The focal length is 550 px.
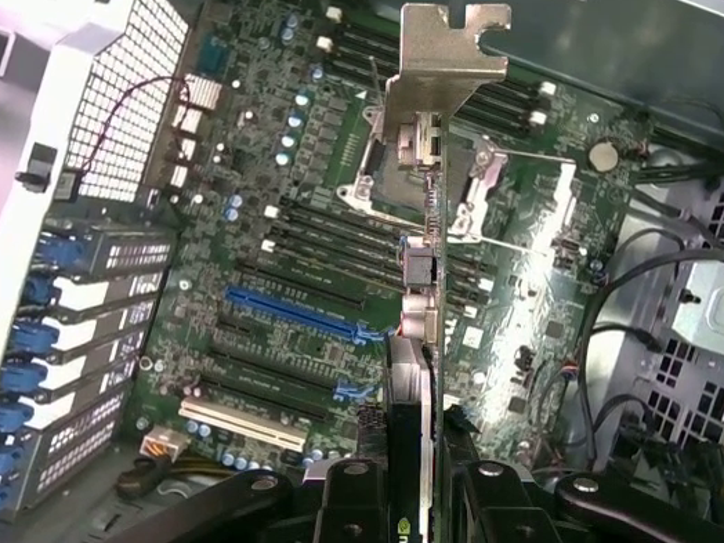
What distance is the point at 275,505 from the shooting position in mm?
98

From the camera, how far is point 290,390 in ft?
1.230

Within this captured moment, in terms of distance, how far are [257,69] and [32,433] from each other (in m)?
0.249

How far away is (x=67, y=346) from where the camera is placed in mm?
271

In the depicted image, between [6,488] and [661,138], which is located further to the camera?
[661,138]

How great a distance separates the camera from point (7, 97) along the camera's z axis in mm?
381

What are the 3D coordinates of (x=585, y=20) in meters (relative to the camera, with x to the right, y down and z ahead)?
(0.117, -0.132, 0.275)

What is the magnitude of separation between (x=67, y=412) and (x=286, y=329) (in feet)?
0.447

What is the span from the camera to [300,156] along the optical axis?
0.365m

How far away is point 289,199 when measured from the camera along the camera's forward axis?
1.183 ft

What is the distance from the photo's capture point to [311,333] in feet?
1.222

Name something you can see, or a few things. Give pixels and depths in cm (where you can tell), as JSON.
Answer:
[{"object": "motherboard", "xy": [279, 187], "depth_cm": 36.7}, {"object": "gpu", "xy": [419, 324]}]

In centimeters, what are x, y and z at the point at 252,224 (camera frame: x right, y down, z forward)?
(-7.3, -3.2, 36.8)

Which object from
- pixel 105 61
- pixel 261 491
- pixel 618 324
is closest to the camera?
pixel 261 491

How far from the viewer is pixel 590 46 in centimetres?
30.2

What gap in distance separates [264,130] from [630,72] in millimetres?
233

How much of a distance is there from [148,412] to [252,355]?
0.081 metres

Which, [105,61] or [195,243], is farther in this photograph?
[195,243]
